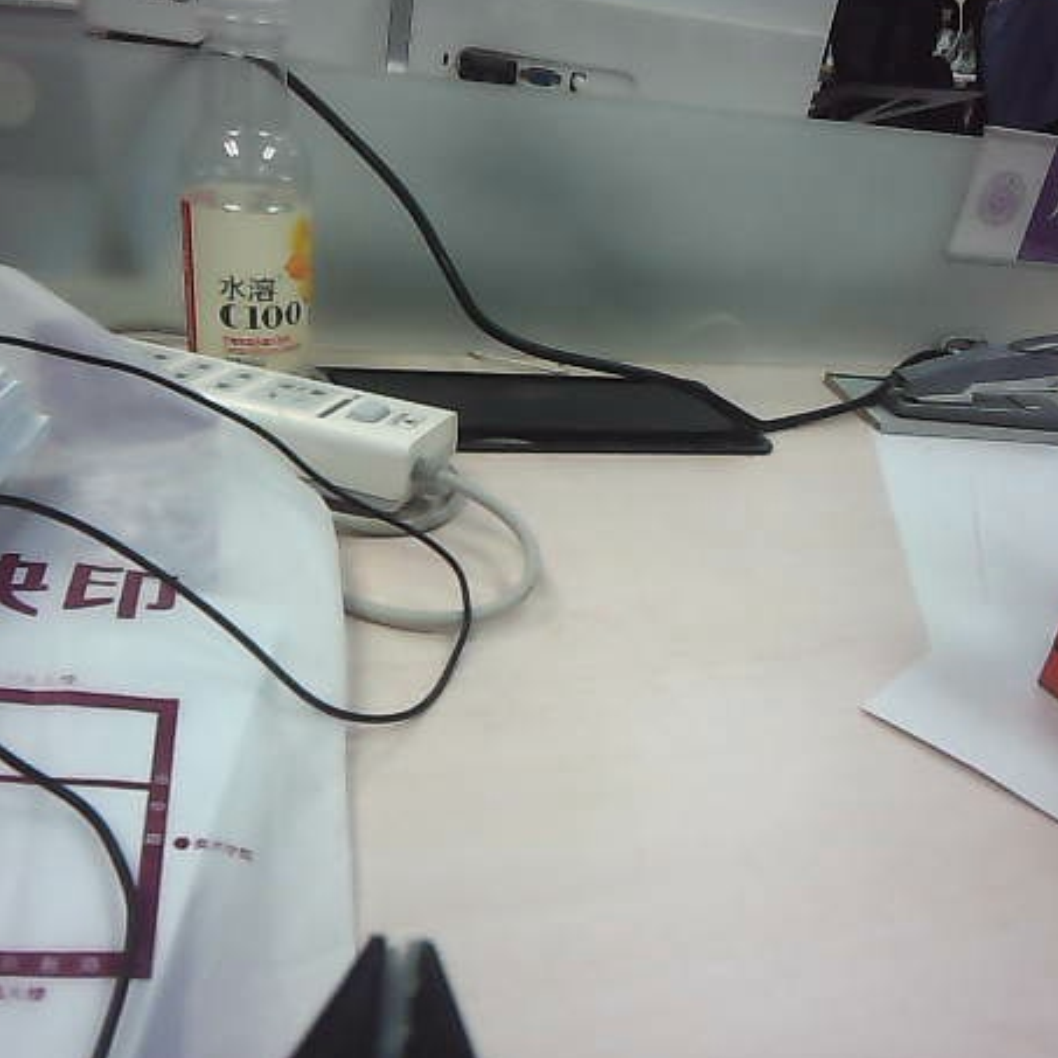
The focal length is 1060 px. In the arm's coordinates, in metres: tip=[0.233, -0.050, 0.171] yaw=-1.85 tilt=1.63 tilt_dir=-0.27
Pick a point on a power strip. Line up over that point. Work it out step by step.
Power strip: at (372, 442)
Where the gripper would land: below the image
Error right in the image ≈ -0.043 m
Error up in the image ≈ 0.358 m
Image right, in the arm's axes = (cos(yaw), sin(yaw)) = (cos(-1.85), sin(-1.85)) = (-0.276, -0.961)
Image up, in the arm's axes = (-sin(yaw), cos(yaw)) = (0.961, -0.276)
Move = error right * image right + error up * image up = -0.043 * (-0.276, -0.961) + 0.358 * (0.961, -0.276) = (0.356, -0.057) m
Goal = tip + move = (0.233, -0.050) + (0.356, -0.057) = (0.589, -0.107) m
Distance to move = sqrt(0.356^2 + (-0.057)^2) = 0.361 m
Lined up before moving (within 0.02 m)? 0.361 >= 0.02, so no
